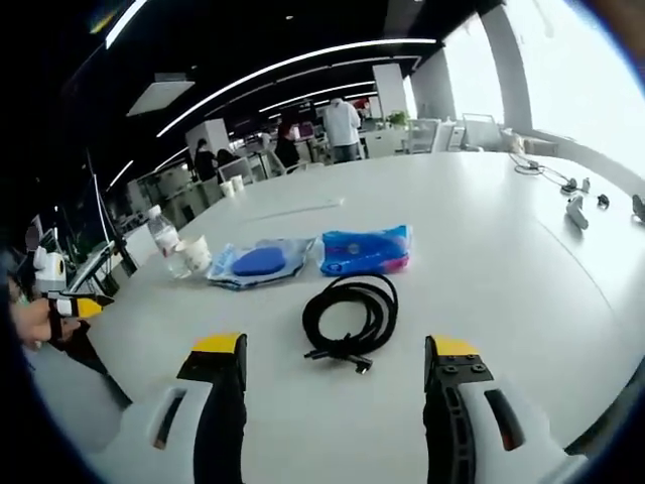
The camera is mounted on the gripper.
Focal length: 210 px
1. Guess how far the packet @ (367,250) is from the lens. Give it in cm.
32.5 centimetres
